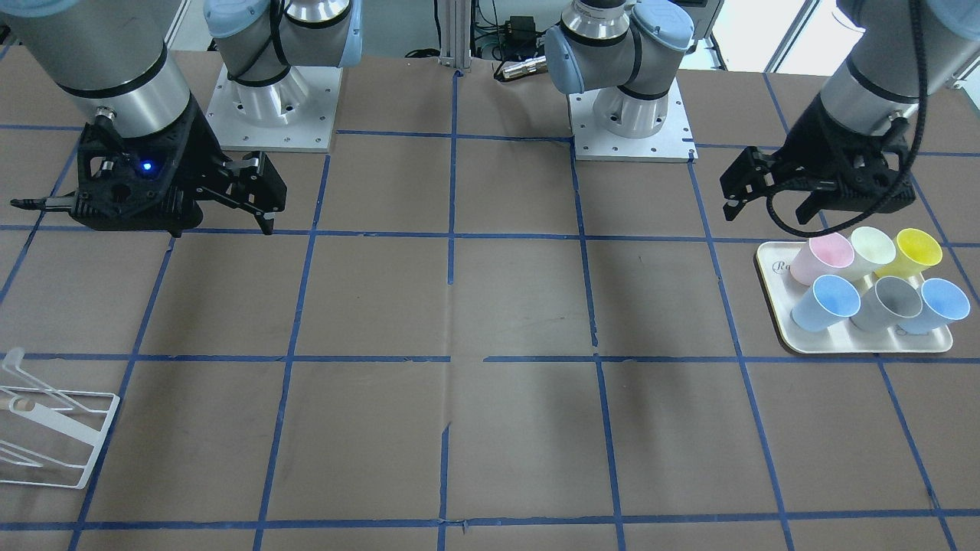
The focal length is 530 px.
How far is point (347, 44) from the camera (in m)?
0.926
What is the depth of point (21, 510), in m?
0.714
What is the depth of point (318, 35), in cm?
90.2
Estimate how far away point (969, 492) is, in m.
0.785
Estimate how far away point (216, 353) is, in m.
0.838
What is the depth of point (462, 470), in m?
0.768
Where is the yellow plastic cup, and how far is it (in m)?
(916, 252), 0.937 m
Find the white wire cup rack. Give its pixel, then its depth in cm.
(49, 436), 76.6 cm
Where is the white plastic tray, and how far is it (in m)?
(775, 260), 0.972 m
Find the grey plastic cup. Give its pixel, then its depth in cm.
(890, 302), 88.6 cm
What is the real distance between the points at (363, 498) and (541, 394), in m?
0.299
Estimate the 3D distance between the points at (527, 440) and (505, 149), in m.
0.583
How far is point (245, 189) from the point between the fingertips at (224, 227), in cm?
7.5
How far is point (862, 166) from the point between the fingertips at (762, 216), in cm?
16.6
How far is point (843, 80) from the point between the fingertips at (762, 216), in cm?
20.7
